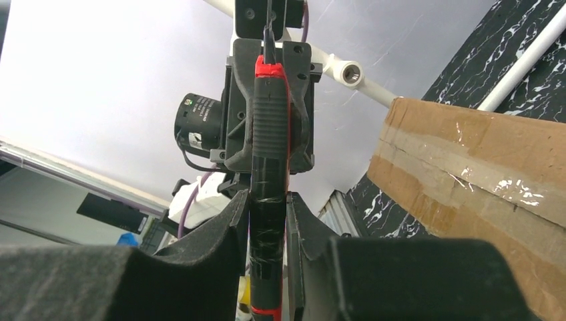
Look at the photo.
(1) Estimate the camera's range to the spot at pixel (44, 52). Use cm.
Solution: 68.7
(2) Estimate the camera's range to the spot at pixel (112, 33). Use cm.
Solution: 67.9
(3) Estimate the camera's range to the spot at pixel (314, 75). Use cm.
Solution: 24.1
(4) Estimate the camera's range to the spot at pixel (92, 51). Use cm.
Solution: 69.3
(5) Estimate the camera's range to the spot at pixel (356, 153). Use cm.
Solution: 86.9
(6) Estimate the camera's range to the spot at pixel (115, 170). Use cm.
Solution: 83.6
